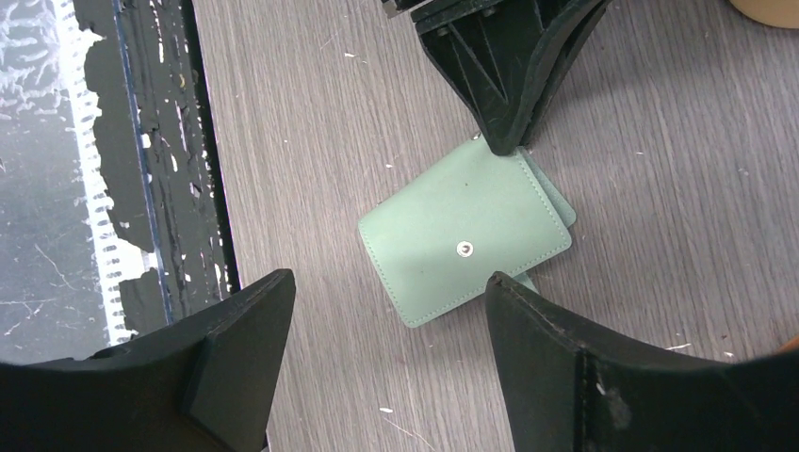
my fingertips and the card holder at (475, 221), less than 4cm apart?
Nope
